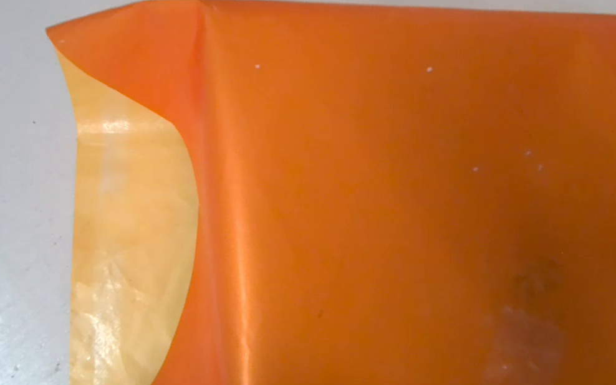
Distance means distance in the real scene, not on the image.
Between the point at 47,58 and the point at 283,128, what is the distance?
0.129 m

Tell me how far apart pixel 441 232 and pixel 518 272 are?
22 mm

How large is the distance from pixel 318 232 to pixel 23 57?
154 millimetres

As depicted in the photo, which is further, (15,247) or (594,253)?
(15,247)

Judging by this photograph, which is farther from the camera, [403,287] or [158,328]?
[158,328]

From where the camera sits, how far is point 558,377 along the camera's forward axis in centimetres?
10.0

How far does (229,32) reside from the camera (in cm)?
11.2

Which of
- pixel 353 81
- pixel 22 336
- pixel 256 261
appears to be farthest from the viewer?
pixel 22 336

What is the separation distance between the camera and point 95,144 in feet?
0.549

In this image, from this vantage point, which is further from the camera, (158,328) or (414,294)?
(158,328)

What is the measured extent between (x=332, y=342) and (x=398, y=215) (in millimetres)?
33

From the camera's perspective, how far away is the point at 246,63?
0.358 feet

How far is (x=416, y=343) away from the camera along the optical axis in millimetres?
94

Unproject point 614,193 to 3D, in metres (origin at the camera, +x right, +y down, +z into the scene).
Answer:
(0.086, 0.000, 0.120)

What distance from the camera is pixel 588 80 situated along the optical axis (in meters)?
0.130

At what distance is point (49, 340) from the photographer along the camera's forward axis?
152 millimetres

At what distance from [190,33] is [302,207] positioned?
5.9cm

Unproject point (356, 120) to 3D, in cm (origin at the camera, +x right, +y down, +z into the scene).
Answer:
(1.3, -1.7, 11.0)

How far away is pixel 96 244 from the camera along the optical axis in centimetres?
16.0

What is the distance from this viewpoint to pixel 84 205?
163 millimetres

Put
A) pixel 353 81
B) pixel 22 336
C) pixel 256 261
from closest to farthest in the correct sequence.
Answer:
pixel 256 261, pixel 353 81, pixel 22 336

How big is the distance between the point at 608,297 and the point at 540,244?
0.022m

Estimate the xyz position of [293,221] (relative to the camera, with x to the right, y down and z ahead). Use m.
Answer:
(-0.003, 0.006, 0.097)
